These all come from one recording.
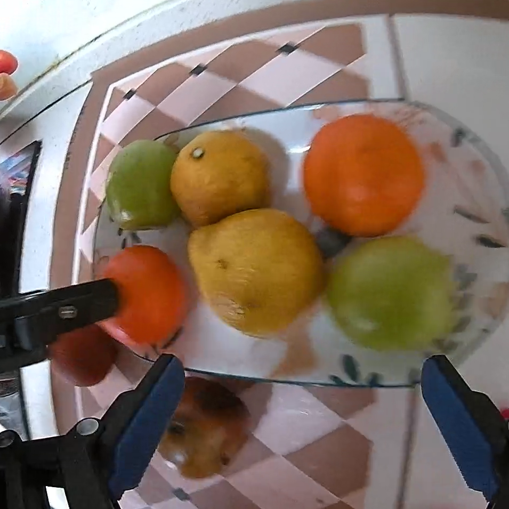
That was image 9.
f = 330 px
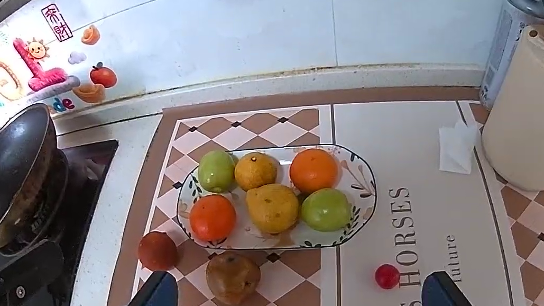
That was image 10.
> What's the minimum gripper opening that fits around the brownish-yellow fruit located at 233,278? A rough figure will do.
6 cm
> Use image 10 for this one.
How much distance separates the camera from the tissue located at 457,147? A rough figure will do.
45 cm
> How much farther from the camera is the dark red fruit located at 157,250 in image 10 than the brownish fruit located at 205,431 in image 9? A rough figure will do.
24 cm
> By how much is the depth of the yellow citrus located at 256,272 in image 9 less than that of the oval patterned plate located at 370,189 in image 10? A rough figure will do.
29 cm
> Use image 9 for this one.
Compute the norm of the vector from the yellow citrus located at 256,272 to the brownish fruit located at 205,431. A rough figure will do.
9 cm
